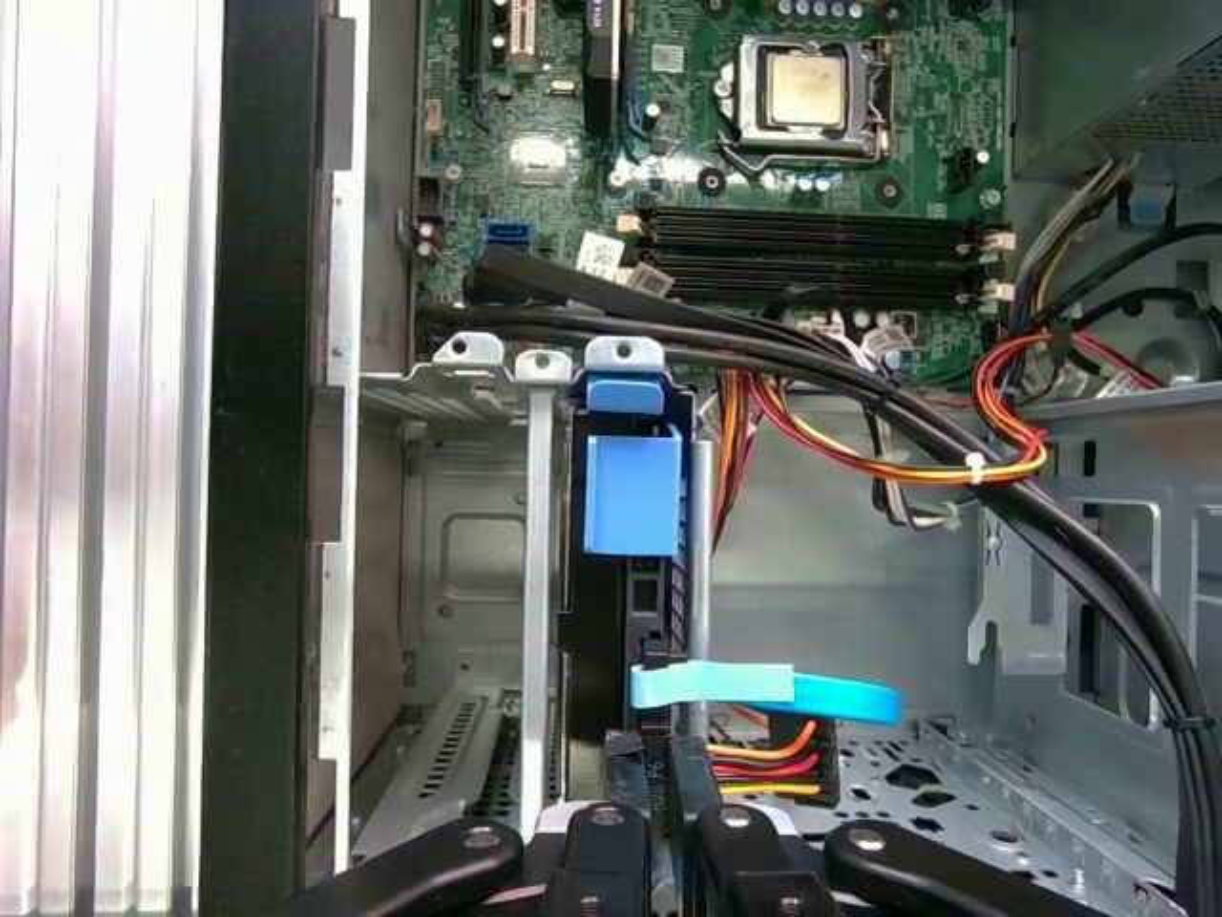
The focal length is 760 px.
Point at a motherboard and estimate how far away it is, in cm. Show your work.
Position in the image: (799, 153)
Edge pixels: (419, 190), (1003, 190)
Size in pixels = 1003 - 419 = 584 px
True size ~ 24.3 cm
Distance = focal length * true size / size in pixels = 760 * 24.3 / 584 = 31.6 cm
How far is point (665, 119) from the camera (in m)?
0.310
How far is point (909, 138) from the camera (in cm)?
31.5
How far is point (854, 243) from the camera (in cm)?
30.8
